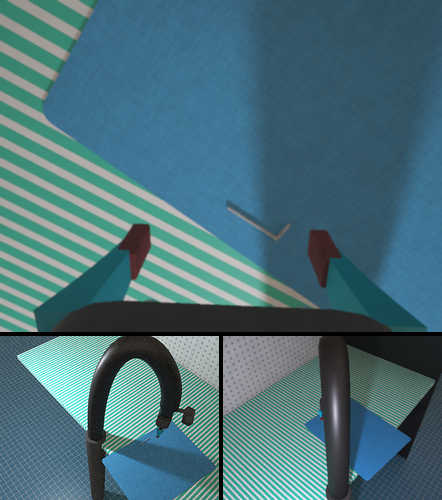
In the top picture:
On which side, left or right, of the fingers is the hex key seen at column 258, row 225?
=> right
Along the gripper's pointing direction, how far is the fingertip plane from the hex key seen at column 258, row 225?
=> 90 millimetres
